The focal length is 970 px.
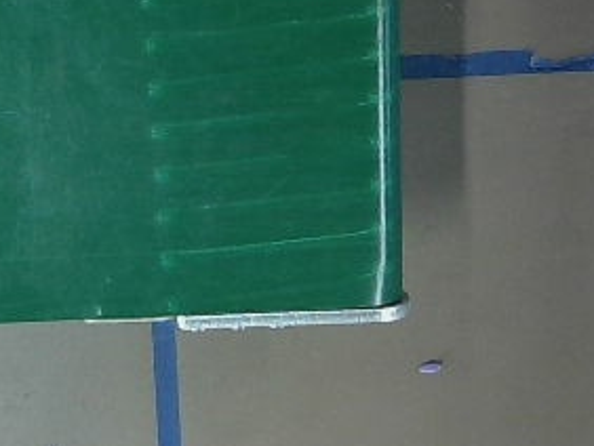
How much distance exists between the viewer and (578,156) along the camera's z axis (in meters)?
0.406

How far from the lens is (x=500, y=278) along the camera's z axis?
42.0 cm

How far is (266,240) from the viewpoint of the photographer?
336 mm

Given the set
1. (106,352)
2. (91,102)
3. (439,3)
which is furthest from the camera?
(106,352)

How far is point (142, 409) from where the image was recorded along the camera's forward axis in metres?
0.426

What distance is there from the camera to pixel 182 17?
12.38 inches

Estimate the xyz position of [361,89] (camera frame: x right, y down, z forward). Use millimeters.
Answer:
(21, -45, 325)

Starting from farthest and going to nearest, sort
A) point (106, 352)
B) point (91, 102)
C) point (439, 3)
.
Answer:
point (106, 352) → point (439, 3) → point (91, 102)

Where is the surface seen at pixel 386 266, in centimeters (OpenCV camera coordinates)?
(3.1, 1.5, 34.3)

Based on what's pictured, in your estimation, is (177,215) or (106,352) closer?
(177,215)

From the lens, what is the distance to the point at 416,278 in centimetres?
41.7

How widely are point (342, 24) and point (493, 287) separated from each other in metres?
0.153

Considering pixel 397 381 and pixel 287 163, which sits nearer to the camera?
pixel 287 163

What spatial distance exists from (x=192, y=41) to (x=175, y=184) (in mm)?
49

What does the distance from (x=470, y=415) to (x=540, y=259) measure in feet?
0.247

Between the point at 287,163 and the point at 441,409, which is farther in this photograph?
the point at 441,409

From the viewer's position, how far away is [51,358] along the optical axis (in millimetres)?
416

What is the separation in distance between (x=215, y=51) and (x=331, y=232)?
0.074 metres

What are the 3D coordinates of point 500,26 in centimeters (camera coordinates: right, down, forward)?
(8.0, -7.8, 38.8)

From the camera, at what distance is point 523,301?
42.4cm

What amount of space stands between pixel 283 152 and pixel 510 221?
0.127 meters

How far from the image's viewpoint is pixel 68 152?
0.324 m

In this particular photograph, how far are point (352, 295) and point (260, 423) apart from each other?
113mm
